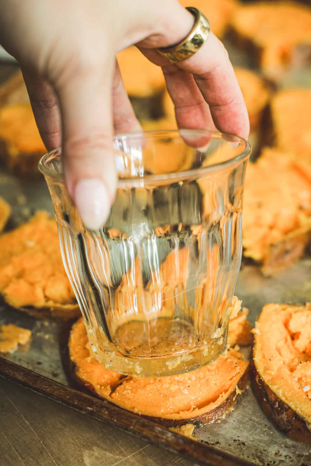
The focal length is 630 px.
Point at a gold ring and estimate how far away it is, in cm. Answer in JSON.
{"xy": [190, 39], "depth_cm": 24.6}
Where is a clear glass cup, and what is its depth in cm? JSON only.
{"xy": [158, 250], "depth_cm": 25.1}
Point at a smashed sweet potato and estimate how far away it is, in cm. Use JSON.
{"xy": [163, 391], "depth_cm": 25.3}
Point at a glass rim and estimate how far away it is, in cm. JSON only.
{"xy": [161, 176], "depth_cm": 21.3}
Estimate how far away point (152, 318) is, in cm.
26.1
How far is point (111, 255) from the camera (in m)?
0.246
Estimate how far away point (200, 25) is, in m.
0.248
